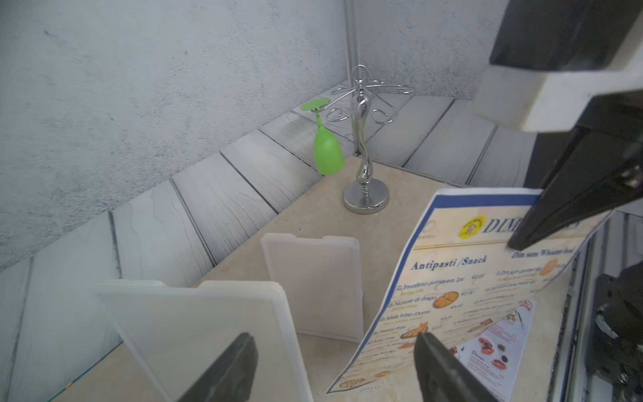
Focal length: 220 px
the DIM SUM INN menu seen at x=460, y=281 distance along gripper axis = 3.0 inches.
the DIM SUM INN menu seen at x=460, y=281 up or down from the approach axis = Down.
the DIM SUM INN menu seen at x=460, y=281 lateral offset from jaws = 4.1 inches right.
